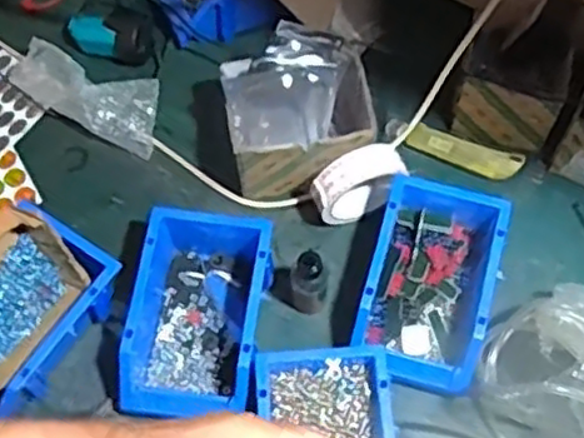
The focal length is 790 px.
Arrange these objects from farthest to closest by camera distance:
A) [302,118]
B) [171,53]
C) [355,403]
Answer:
[171,53] > [302,118] > [355,403]

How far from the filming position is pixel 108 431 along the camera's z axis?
0.352m

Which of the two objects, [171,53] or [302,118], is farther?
[171,53]

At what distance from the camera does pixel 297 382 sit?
0.696 m

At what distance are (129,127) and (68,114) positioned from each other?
0.069 metres

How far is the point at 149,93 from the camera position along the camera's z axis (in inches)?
33.71

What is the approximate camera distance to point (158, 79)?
34.18 inches

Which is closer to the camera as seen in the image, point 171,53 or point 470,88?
point 470,88

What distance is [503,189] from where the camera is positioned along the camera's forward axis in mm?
834

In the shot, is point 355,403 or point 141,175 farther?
point 141,175

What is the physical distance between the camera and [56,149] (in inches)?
33.89

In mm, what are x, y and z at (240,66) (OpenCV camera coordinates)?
(-50, -150, 797)

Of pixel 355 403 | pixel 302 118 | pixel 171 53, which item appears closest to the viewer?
pixel 355 403

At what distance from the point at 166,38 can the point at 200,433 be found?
0.638 metres

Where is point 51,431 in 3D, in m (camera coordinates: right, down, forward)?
(-0.103, 0.092, 0.344)

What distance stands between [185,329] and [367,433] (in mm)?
203

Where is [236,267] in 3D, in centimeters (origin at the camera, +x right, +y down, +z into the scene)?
(-5.4, 4.9, 79.6)

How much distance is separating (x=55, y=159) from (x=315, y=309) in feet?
1.064

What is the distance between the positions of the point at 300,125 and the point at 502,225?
0.220 metres

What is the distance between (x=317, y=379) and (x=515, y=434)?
190 mm

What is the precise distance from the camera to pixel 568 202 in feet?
2.690

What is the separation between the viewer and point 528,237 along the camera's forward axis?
809 millimetres

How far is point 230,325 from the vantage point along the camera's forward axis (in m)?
0.768
